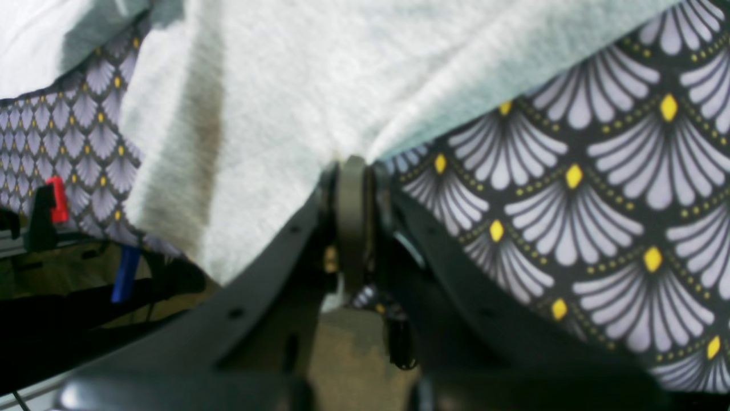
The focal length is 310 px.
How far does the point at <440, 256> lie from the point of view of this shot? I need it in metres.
The point at <440, 256> sits about 0.073 m away.
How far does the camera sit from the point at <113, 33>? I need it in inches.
7.2 in, roughly.
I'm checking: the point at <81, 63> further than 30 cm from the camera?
no
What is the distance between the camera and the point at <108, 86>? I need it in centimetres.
19.4 cm from the camera.
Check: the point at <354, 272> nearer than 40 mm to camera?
no
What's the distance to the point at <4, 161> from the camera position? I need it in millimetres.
Maybe 279 mm.
